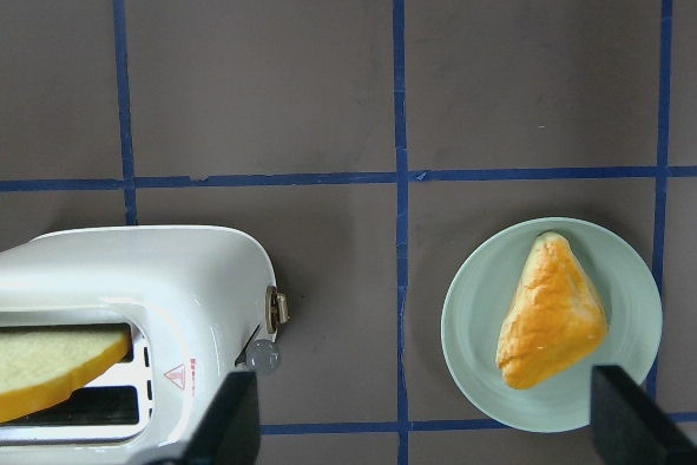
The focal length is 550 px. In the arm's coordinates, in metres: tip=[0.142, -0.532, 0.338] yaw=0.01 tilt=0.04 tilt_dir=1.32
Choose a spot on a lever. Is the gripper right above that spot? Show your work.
Lever: pixel (263, 357)
Spot straight below the gripper: (390, 226)
Gap right in the image ≈ -0.090 m
Gap up in the image ≈ -0.068 m
Image right, in the arm's axes = (cos(yaw), sin(yaw)) = (cos(0.01), sin(0.01)) = (1.000, 0.010)
Image up, in the arm's axes = (-sin(yaw), cos(yaw)) = (-0.010, 1.000)
Move = gap right × image right + gap up × image up = -0.090 × (1.000, 0.010) + (-0.068) × (-0.010, 1.000) = (-0.089, -0.069) m
Target = tip + move = (0.142, -0.532) + (-0.089, -0.069) = (0.053, -0.601) m
Distance to move = √((-0.089)² + (-0.069)²) = 0.113 m
Lined up (within 0.02 m)? 0.113 ≥ 0.02, so no
